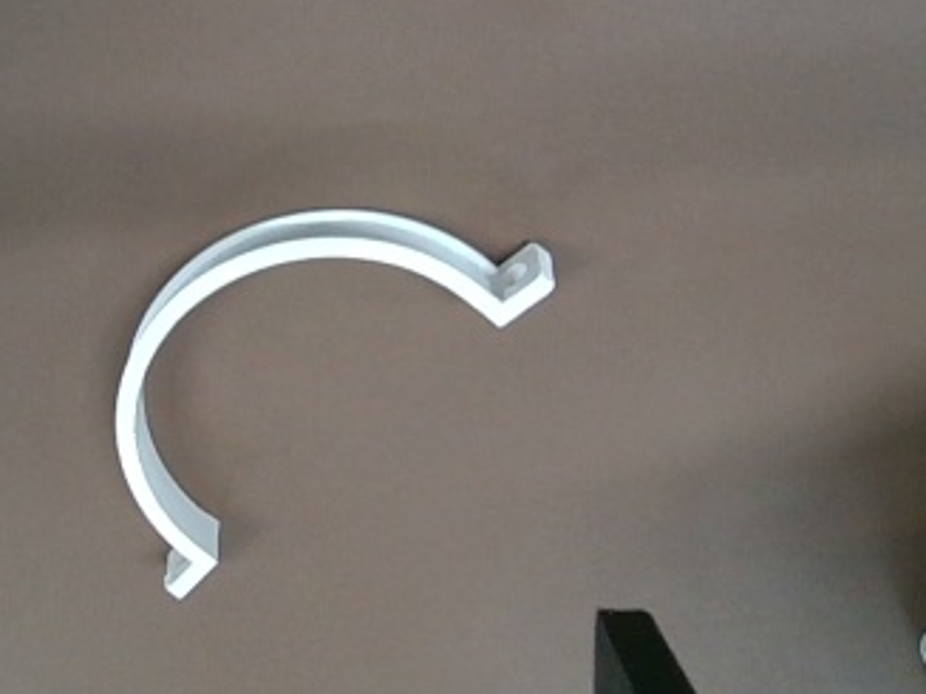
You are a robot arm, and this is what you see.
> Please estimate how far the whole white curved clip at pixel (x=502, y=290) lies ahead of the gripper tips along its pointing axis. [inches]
Approximately 8.8 inches.
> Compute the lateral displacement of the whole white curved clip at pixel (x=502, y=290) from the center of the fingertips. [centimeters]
6.5 centimeters right.
